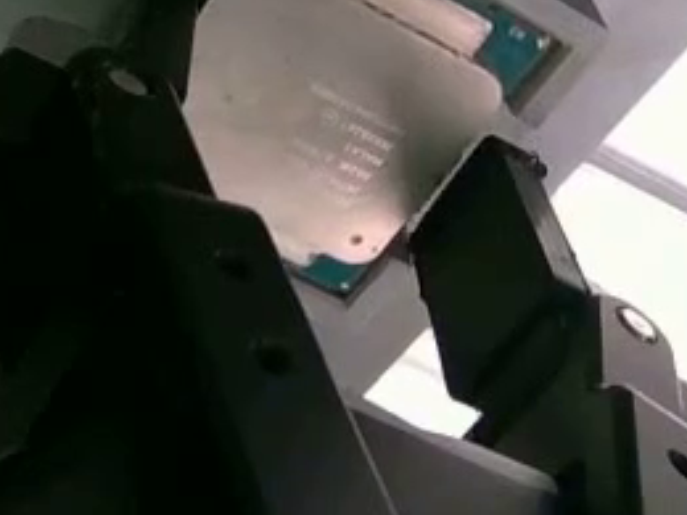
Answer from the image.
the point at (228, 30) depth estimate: 5.4 in
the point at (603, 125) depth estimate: 6.5 in
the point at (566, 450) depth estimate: 4.2 in
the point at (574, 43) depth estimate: 5.7 in
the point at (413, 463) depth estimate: 3.5 in
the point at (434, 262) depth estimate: 6.1 in
